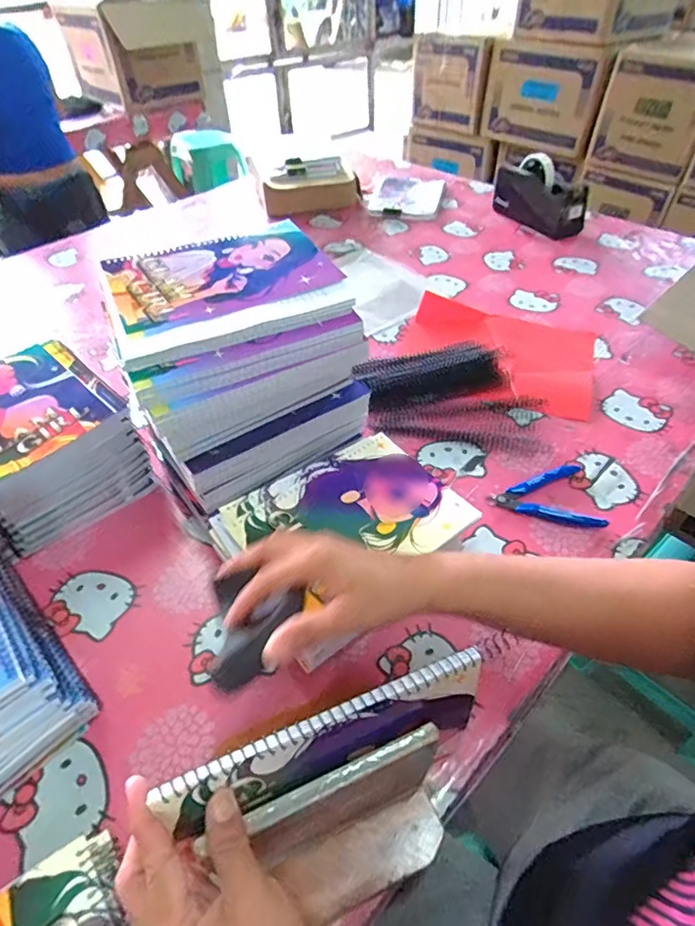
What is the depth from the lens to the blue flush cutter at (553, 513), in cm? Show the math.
Edge pixels: (493, 497), (608, 523)
Real size across the view ≈ 13.2 cm
Size in the image = sqrt((608 - 493)^2 + (523 - 497)^2) = 118 px
Focal length ≈ 510 px
Distance from the camera = focal length * real size / size in the image = 510 * 13.2 / 118 = 57.1 cm
